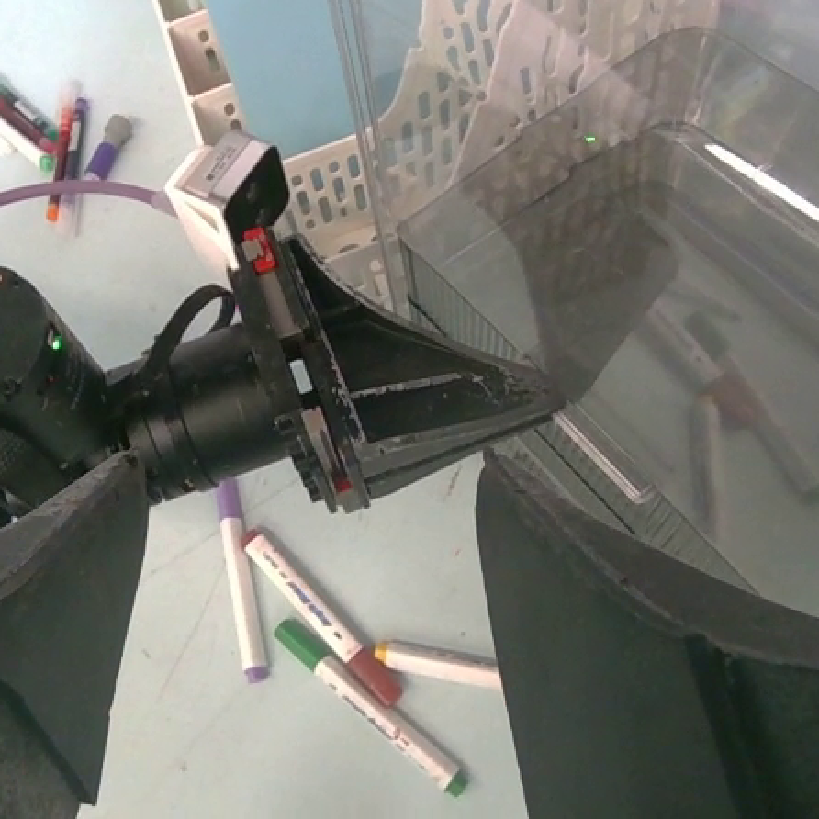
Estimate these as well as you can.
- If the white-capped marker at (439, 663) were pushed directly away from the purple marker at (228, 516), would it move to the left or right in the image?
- right
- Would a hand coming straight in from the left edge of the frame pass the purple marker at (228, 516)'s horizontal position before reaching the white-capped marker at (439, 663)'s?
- yes
